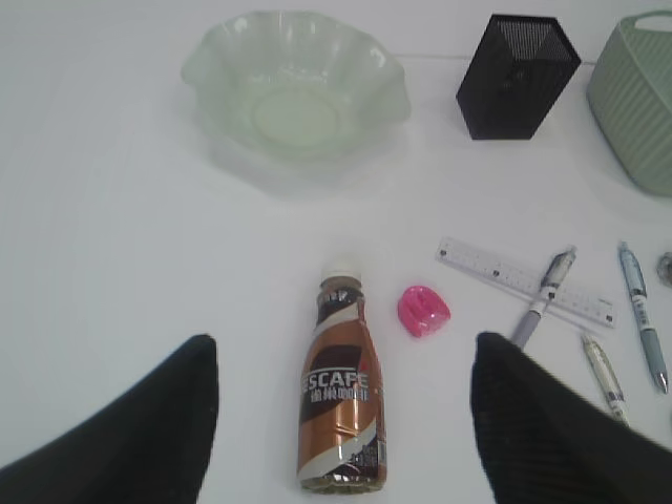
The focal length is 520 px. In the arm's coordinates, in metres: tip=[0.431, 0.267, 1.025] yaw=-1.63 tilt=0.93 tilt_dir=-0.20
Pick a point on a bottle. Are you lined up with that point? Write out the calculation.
Bottle: pixel (341, 422)
Where the gripper would land if lowered straight down: (263, 491)
Error right in the image ≈ 0.042 m
Error up in the image ≈ 0.034 m
Image right, in the arm's axes = (cos(yaw), sin(yaw)) = (cos(-1.63), sin(-1.63)) = (-0.059, -0.998)
Image up, in the arm's axes = (-sin(yaw), cos(yaw)) = (0.998, -0.059)
Move = error right * image right + error up * image up = 0.042 * (-0.059, -0.998) + 0.034 * (0.998, -0.059) = (0.031, -0.044) m
Target = tip + move = (0.431, 0.267) + (0.031, -0.044) = (0.462, 0.223) m
Length of the move = sqrt(0.031^2 + (-0.044)^2) = 0.054 m
Lined up (within 0.02 m)? 0.054 >= 0.02, so no
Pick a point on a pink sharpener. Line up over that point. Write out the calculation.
Pink sharpener: pixel (423, 312)
Where the gripper would land if lowered straight down: (263, 491)
Error right in the image ≈ 0.118 m
Error up in the image ≈ 0.132 m
Image right, in the arm's axes = (cos(yaw), sin(yaw)) = (cos(-1.63), sin(-1.63)) = (-0.059, -0.998)
Image up, in the arm's axes = (-sin(yaw), cos(yaw)) = (0.998, -0.059)
Move = error right * image right + error up * image up = 0.118 * (-0.059, -0.998) + 0.132 * (0.998, -0.059) = (0.125, -0.126) m
Target = tip + move = (0.431, 0.267) + (0.125, -0.126) = (0.556, 0.141) m
Length of the move = sqrt(0.125^2 + (-0.126)^2) = 0.177 m
Lined up before moving (within 0.02 m)? 0.177 >= 0.02, so no
